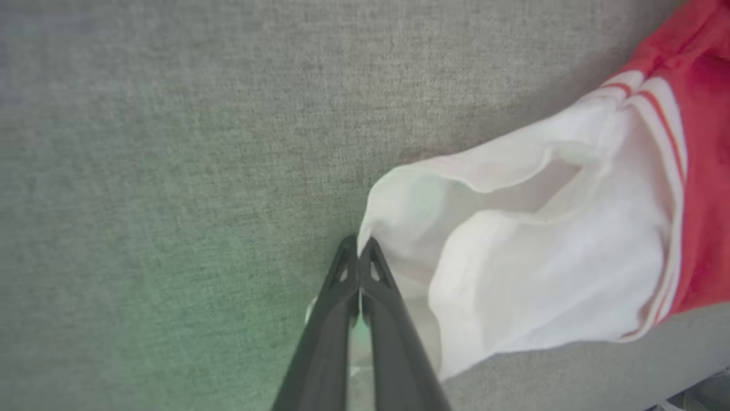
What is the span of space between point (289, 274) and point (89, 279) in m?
0.06

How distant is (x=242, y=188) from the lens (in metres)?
0.09

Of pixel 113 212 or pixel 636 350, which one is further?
pixel 636 350

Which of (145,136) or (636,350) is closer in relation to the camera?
(145,136)

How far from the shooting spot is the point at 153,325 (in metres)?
0.09

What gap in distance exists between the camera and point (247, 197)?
0.287ft

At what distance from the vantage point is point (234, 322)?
9.5 centimetres

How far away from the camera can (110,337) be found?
0.09 m

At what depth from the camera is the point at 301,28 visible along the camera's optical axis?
83 millimetres

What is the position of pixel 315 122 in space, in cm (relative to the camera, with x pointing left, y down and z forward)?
(1.5, -2.3, 8.8)

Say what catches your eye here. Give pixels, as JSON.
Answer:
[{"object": "white sleeve", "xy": [542, 257]}]

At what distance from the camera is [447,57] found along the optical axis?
3.61 inches

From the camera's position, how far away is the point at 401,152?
9.4 cm

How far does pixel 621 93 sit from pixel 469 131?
0.170 feet

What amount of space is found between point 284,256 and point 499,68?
0.10 meters

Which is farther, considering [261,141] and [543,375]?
[543,375]

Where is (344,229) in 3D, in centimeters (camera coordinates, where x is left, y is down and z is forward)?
(0.7, 1.1, 9.6)

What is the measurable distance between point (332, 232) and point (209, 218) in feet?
0.13
